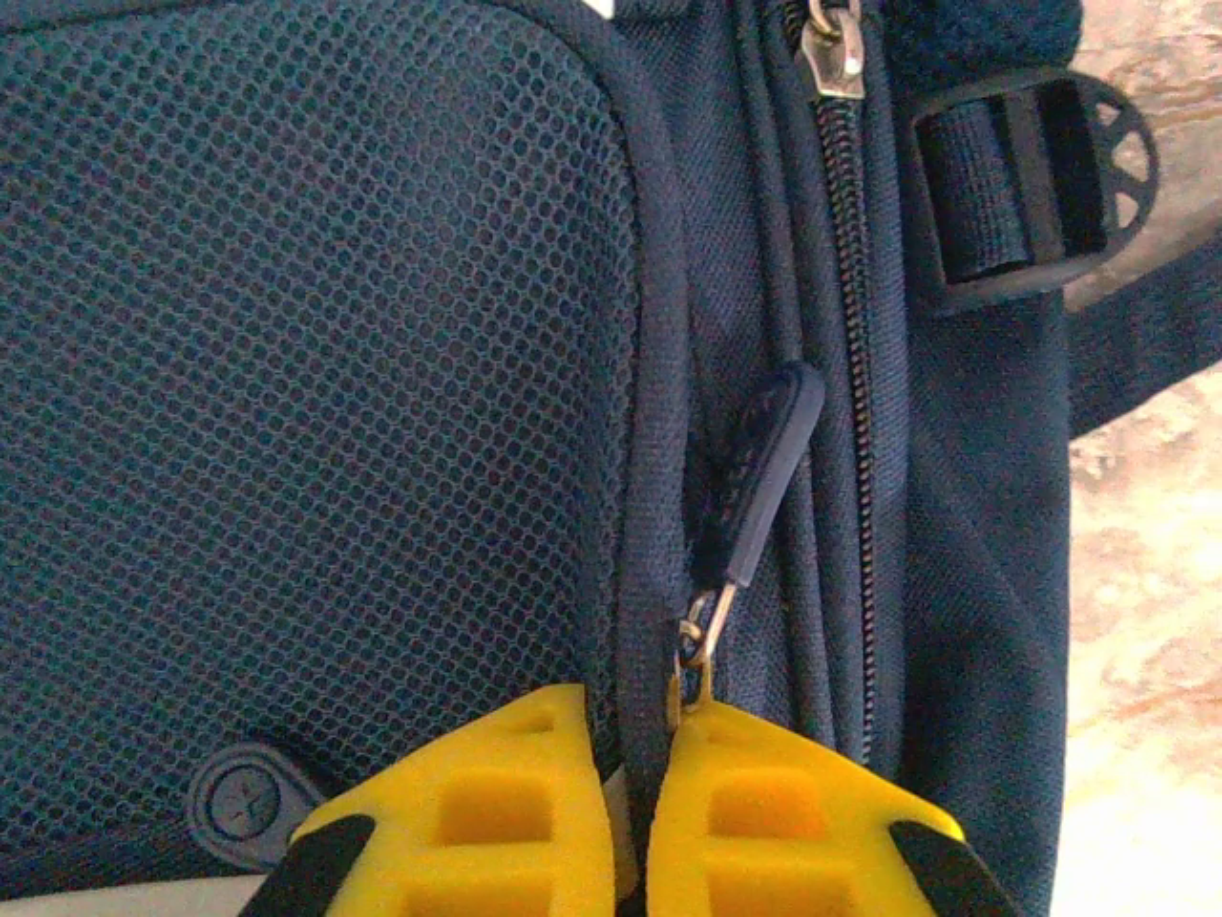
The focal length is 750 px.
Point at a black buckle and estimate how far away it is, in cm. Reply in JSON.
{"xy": [1016, 186], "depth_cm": 11.0}
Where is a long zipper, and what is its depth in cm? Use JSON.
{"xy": [825, 37], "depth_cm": 10.1}
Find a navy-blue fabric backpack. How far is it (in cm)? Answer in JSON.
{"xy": [401, 304], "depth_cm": 9.0}
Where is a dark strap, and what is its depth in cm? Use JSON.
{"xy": [1142, 339], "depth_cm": 16.4}
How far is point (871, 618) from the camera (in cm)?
11.1
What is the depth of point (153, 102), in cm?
8.7
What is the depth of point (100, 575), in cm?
9.0
